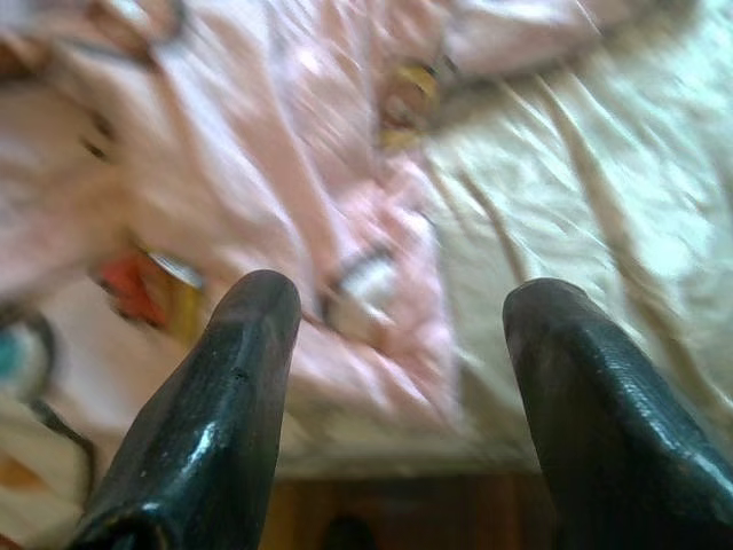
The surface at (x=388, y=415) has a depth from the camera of 31.2 centimeters.
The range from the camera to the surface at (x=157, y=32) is 26.8 centimeters.
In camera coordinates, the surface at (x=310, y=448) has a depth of 34.4 centimeters.
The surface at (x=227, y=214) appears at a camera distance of 26.4 centimeters.
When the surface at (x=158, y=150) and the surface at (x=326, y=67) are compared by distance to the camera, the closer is the surface at (x=158, y=150).
